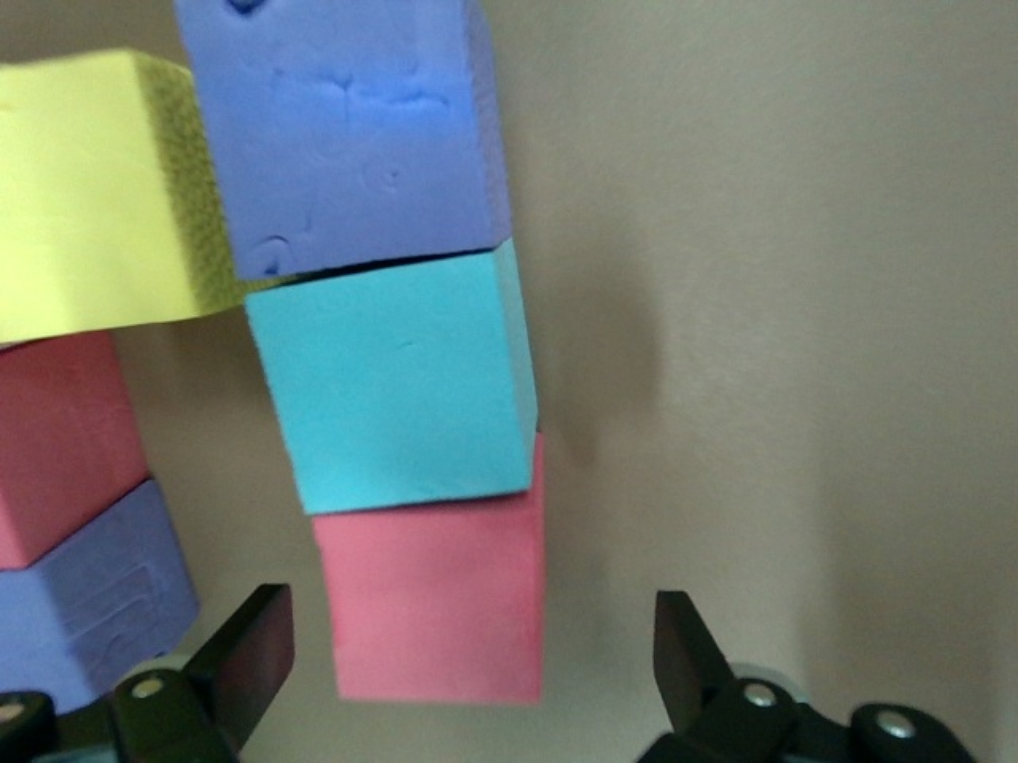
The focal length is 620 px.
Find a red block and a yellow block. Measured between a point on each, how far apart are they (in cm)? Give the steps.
Red block: at (436, 584), depth: about 16.1 cm
Yellow block: at (112, 213), depth: about 14.3 cm
Difference in the image plane: about 11.8 cm
Depth difference = 16.1 - 14.3 = 1.8 cm
Total distance = sqrt(difference in the image plane^2 + depth difference^2) = sqrt(11.8^2 + 1.8^2) = 11.9 cm
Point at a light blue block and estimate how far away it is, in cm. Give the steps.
Location: (401, 374)
Edges: (378, 269), (424, 502)
Apparent span = sqrt((424 - 378)^2 + (502 - 269)^2) = 237 px
Real span: about 5.8 cm
Distance = focal length * real span / apparent span = 620 * 5.8 / 237 = 15.2 cm
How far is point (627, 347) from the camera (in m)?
0.200
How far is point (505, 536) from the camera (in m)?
0.157
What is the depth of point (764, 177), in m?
0.182
